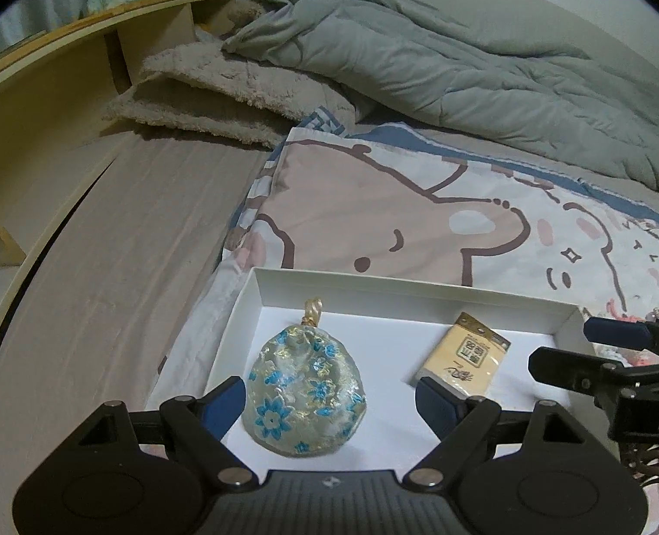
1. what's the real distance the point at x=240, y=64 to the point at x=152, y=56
Roughly 0.182m in a straight line.
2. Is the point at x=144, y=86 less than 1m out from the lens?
yes
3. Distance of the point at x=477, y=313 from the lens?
I'd say 0.269m.
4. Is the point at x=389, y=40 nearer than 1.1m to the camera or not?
yes
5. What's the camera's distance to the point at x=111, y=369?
0.255m or so.
